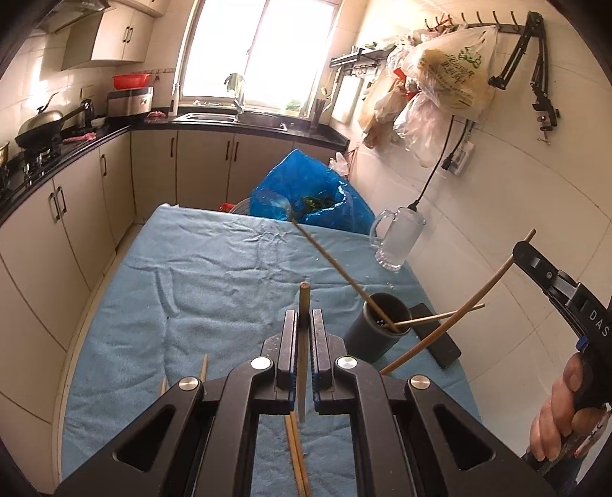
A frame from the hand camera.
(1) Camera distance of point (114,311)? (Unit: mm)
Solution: 287
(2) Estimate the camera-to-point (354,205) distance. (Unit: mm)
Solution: 817
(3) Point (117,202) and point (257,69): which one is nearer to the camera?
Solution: point (117,202)
